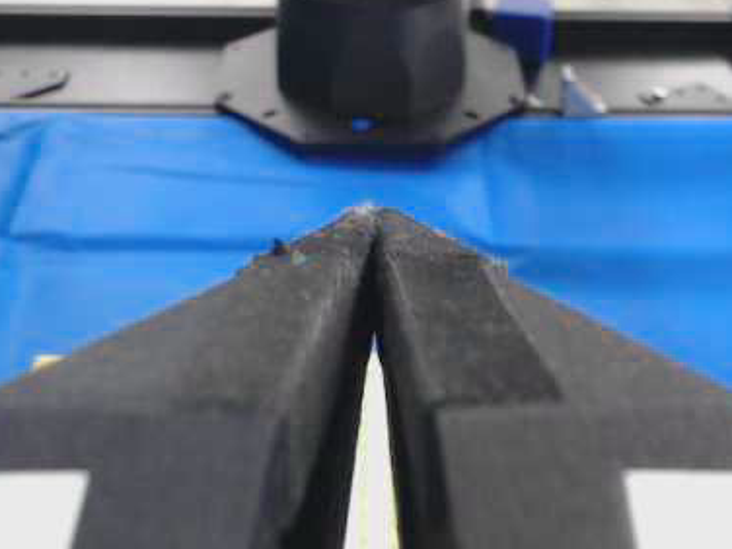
Prompt: How far is point <549, 49> from where the picture was taken?
A) 1397 mm
B) 771 mm
C) 425 mm
D) 2531 mm
Response: B) 771 mm

Prompt: Tell me the distance from the viewpoint to point <150, 45>.
A) 391 mm
B) 195 mm
C) 784 mm
D) 1572 mm
Response: C) 784 mm

Prompt: Tell me which of point <326, 88> and point <127, 370> sits nearer to the lens.
A) point <326, 88>
B) point <127, 370>
Response: B) point <127, 370>

Prompt: What depth does the camera see point <536, 104> at?
A) 703 mm
B) 1540 mm
C) 321 mm
D) 3374 mm
Response: A) 703 mm

Prompt: depth from camera for point <16, 125>
A) 2793 mm
B) 690 mm
C) 1388 mm
Response: B) 690 mm

Prompt: Range to point <158, 88>?
A) 732 mm
B) 339 mm
C) 1581 mm
Response: A) 732 mm

